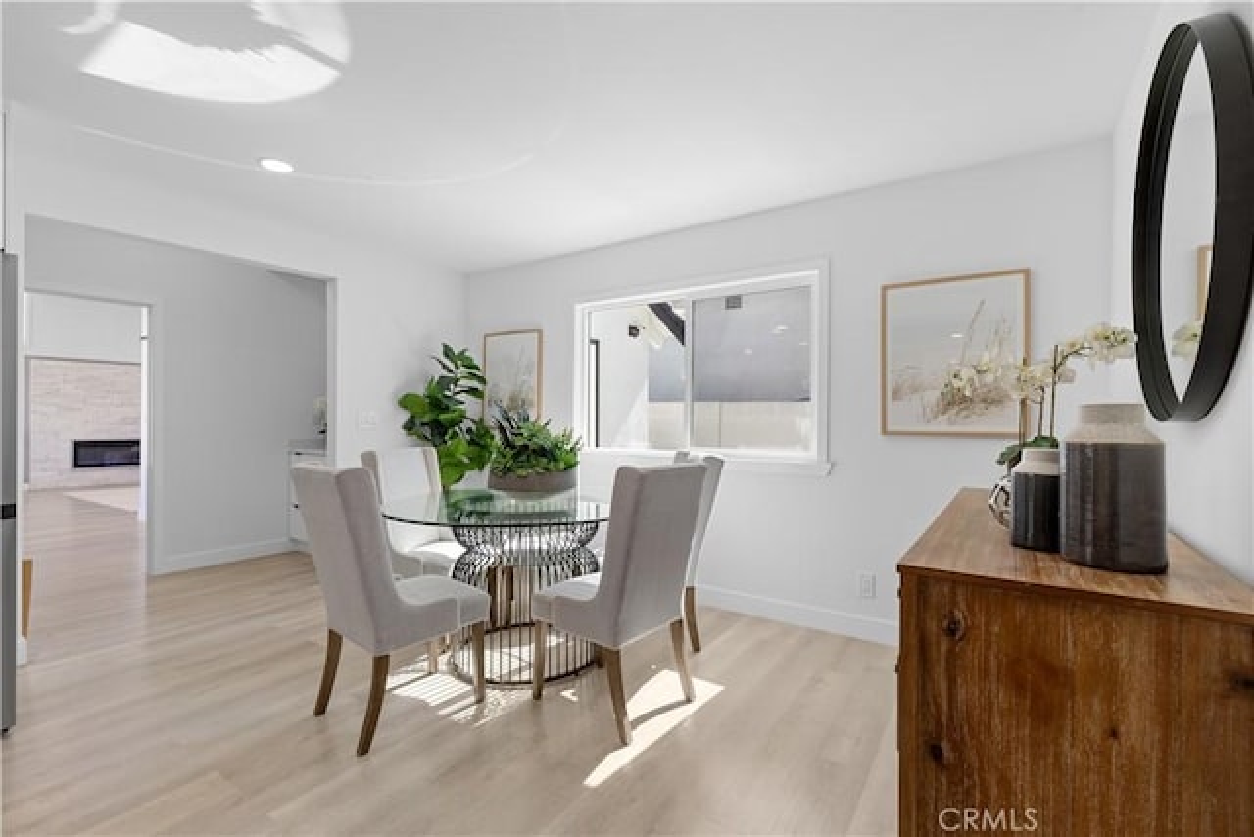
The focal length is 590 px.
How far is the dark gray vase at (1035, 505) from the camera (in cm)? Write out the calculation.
Endpoints: (1037, 446), (1034, 550)
True size ≈ 19.1 cm
Apparent size = √((1037 - 1034)² + (550 - 446)²) = 104 px
Distance from the camera = focal length · true size / apparent size = 590 · 19.1 / 104 = 108.4 cm
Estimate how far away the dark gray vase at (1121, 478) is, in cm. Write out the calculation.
Endpoints: (1117, 403), (1116, 572)
True size ≈ 27.1 cm
Apparent size = √((1117 - 1116)² + (572 - 403)²) = 169 px
Distance from the camera = focal length · true size / apparent size = 590 · 27.1 / 169 = 94.6 cm
